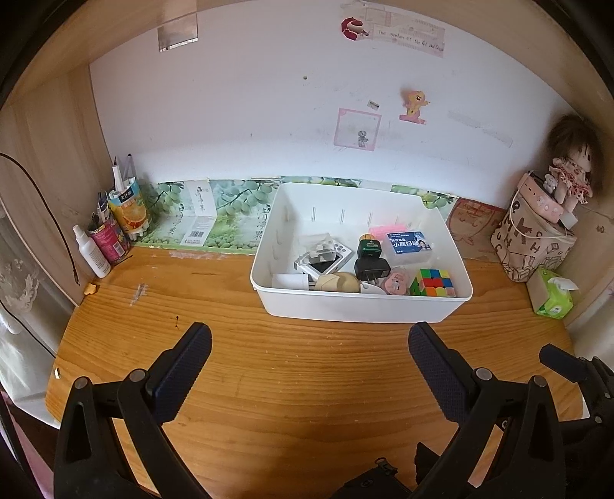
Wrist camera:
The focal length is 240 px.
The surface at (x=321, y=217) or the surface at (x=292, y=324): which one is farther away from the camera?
the surface at (x=321, y=217)
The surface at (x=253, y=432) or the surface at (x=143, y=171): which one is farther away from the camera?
the surface at (x=143, y=171)
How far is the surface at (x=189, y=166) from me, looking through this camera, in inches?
15.7 in
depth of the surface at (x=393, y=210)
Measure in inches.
17.4 in
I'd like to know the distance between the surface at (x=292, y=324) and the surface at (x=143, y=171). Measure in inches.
17.7 in
